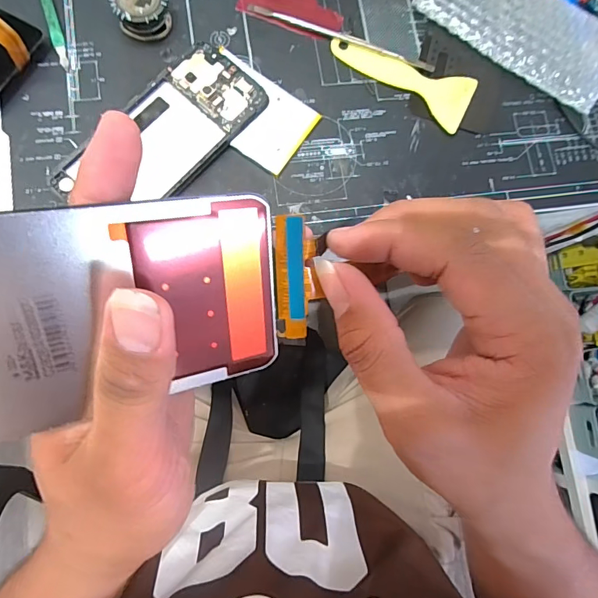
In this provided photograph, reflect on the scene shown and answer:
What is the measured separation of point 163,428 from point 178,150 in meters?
0.227

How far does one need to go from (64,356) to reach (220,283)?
0.184 feet

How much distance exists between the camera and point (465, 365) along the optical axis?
0.148 metres

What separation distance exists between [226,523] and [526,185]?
360mm

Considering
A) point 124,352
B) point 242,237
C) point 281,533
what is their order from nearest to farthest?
point 124,352, point 242,237, point 281,533

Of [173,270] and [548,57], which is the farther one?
[548,57]

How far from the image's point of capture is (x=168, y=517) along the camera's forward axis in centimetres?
14.7

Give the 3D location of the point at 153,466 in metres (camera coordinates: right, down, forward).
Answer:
(-0.049, 0.056, 0.137)

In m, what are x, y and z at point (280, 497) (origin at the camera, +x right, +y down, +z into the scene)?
(-0.015, 0.163, 0.336)

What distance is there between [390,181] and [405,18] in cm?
15.0

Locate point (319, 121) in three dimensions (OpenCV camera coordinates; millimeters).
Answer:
(17, -142, 326)

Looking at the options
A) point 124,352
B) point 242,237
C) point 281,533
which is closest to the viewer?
point 124,352

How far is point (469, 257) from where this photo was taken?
138mm

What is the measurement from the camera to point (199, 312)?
0.151m

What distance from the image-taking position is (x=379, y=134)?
0.331m

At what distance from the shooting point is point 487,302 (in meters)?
0.137

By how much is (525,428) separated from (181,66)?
0.327 meters

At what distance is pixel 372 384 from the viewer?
5.73 inches

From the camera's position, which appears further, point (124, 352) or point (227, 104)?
point (227, 104)

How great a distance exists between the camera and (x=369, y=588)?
0.255 m

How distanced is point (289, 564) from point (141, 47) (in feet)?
1.280

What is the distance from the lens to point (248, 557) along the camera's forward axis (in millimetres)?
261

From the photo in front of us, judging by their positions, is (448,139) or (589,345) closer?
(448,139)
